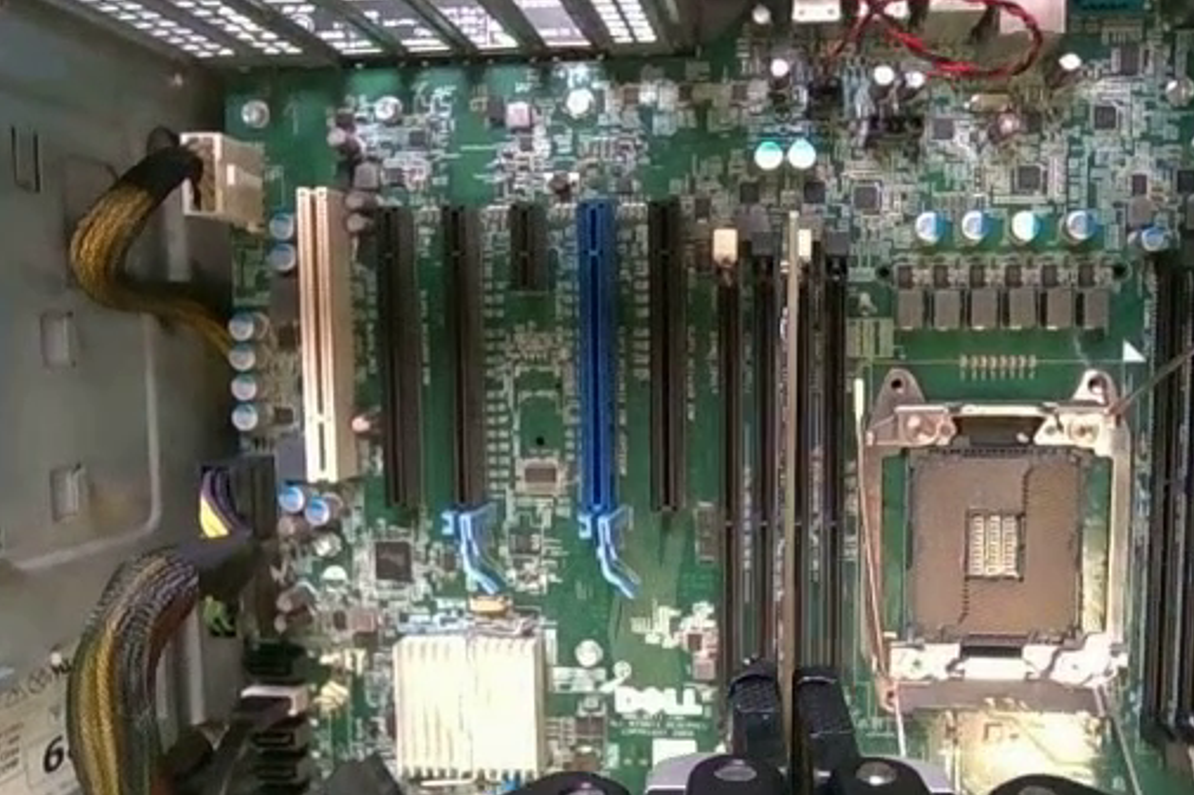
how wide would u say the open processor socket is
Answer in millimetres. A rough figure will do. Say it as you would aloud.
Seventy-five millimetres
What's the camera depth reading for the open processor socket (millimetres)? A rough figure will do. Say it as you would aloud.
Two hundred seventy-two millimetres
